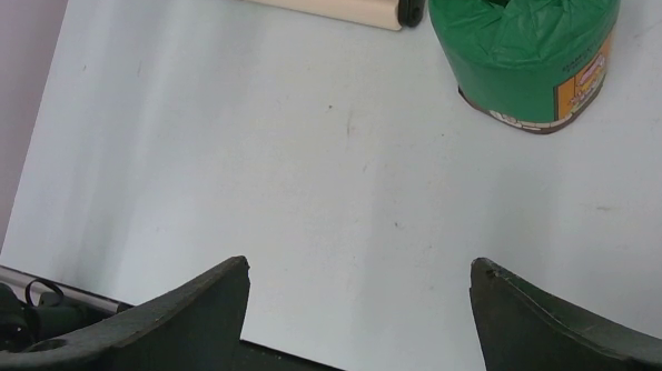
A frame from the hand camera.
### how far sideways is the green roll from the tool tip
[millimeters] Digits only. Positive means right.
93

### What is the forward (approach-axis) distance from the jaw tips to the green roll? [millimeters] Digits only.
160

